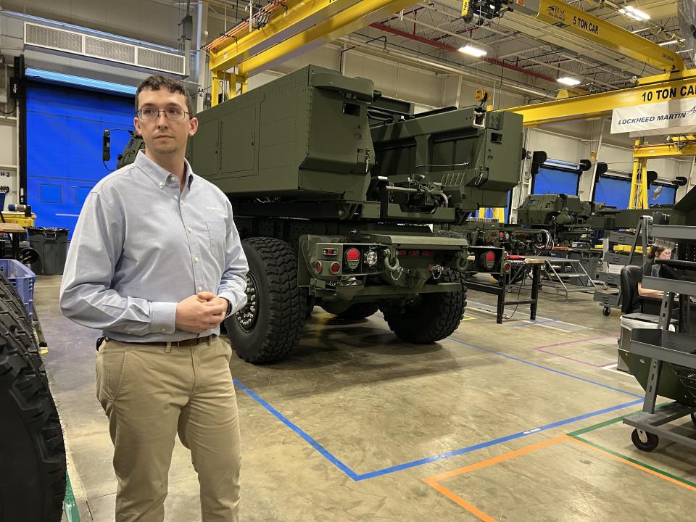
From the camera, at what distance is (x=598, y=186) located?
2397 centimetres

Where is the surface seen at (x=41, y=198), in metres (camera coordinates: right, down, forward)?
(-6.77, -1.39, 11.28)

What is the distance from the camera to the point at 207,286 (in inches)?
67.9

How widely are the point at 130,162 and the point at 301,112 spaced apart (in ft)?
13.3

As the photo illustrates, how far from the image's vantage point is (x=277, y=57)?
8.78 m

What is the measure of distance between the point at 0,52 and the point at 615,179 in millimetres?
24689

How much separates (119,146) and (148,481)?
39.9 ft

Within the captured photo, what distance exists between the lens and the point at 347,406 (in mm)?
3879

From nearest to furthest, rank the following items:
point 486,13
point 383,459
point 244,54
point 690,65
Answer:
point 383,459, point 486,13, point 244,54, point 690,65

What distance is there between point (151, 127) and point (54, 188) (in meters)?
11.5

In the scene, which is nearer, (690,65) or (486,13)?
(486,13)

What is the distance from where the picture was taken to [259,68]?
941 centimetres

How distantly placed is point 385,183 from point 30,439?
13.1ft

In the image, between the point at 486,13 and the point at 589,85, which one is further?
the point at 589,85

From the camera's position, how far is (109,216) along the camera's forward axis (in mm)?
1562

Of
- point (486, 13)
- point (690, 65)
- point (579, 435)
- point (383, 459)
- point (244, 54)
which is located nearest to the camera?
point (383, 459)

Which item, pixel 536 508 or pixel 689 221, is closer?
pixel 536 508

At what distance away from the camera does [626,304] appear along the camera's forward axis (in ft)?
20.6

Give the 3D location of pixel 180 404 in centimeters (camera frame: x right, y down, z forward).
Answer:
(-54, 47, 166)

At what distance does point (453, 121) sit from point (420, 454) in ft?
11.2

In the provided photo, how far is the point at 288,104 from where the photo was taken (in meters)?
4.25

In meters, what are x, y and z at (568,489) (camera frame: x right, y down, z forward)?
(1.24, 1.29, 2.88)

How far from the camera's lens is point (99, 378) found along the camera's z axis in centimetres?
161
